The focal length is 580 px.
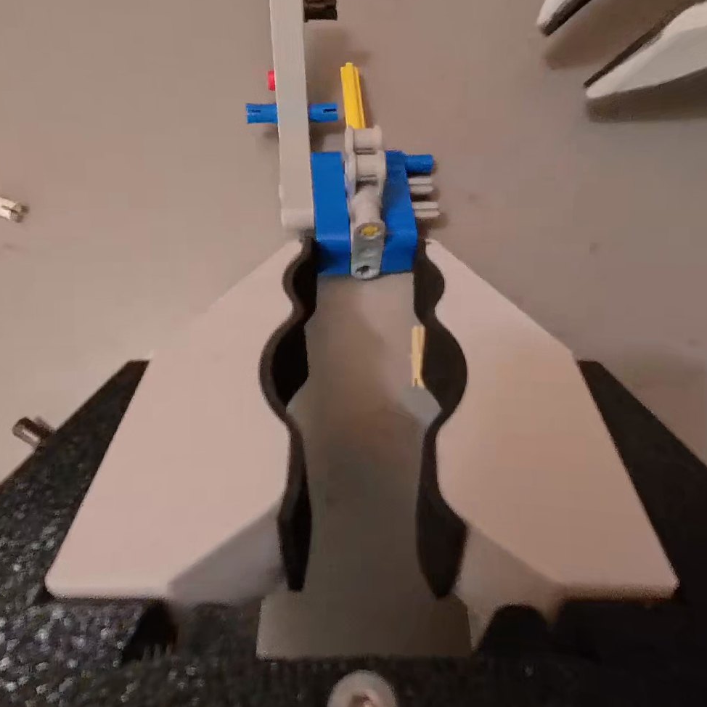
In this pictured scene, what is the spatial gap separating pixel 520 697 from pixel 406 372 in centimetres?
10.0

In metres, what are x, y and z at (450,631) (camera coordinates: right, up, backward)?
(0.023, -0.064, -0.142)

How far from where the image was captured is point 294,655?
0.144m

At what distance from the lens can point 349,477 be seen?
0.147 metres

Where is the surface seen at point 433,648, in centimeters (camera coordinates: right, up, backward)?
(1.9, -6.7, -14.2)

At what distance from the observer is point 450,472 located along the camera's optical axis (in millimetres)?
78

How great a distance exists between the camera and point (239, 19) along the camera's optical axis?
0.533 feet

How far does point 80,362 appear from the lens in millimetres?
154

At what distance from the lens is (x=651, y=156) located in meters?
0.152

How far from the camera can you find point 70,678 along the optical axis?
5.9 cm

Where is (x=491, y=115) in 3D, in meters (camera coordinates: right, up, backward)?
(0.039, 0.067, -0.155)

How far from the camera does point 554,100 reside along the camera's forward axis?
15.5 centimetres

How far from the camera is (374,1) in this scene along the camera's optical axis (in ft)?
0.528
